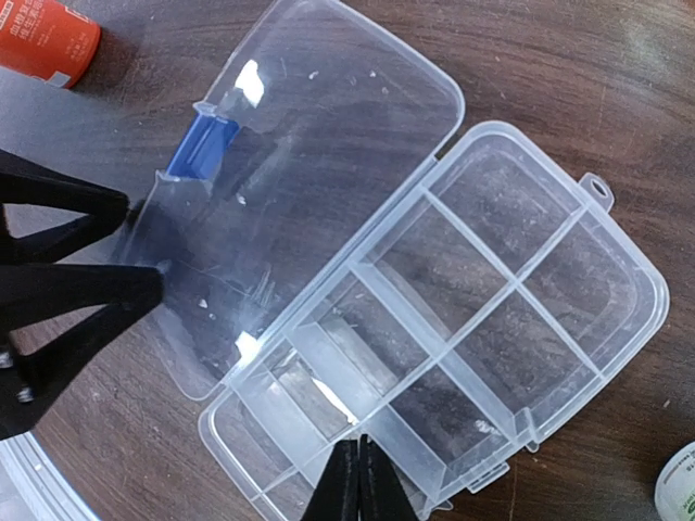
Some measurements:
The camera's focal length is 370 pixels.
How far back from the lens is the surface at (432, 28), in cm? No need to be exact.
10 centimetres
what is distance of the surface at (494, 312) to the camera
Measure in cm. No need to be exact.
9 centimetres
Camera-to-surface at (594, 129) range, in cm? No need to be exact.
8 centimetres
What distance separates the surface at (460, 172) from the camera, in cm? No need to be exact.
10 centimetres
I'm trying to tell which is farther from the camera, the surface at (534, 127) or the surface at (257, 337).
the surface at (257, 337)
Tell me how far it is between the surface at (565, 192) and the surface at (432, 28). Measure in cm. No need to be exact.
7 centimetres
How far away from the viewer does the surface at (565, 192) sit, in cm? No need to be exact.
9 centimetres
